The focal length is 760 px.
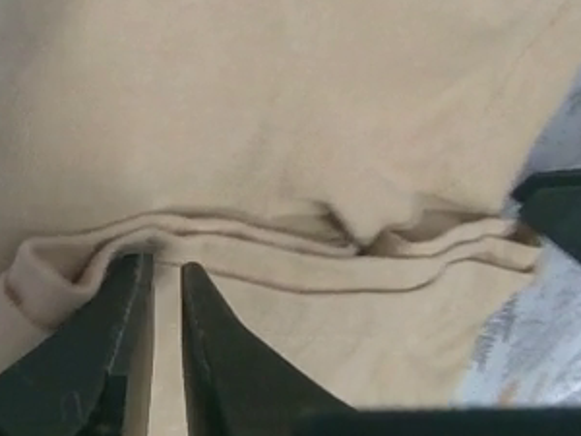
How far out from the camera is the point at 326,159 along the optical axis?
193mm

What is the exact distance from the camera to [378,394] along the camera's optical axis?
0.261m

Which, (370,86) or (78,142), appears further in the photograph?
(370,86)

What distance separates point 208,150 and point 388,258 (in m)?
0.078

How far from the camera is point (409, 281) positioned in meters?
0.236

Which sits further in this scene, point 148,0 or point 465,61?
point 465,61

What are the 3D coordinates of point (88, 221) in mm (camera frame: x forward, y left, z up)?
(142, 39, -1)

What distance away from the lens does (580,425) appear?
3.6cm

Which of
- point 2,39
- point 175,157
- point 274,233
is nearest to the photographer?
point 2,39

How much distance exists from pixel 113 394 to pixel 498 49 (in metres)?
0.181

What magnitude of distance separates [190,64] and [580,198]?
0.577 ft

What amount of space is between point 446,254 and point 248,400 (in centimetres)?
17.5

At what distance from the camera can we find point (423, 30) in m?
0.203

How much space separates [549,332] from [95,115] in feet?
1.097

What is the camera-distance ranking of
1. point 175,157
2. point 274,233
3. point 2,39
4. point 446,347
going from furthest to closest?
point 446,347 → point 274,233 → point 175,157 → point 2,39

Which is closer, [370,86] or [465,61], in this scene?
[370,86]

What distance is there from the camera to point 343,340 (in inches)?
8.96

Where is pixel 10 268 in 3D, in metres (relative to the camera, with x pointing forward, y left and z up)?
(0.128, 0.049, -0.009)

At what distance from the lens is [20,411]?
2.84 inches

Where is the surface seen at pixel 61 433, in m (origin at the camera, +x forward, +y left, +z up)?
(0.065, 0.020, -0.019)

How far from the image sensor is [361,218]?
211 millimetres

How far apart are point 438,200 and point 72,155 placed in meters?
0.142

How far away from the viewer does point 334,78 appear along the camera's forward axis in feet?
0.608
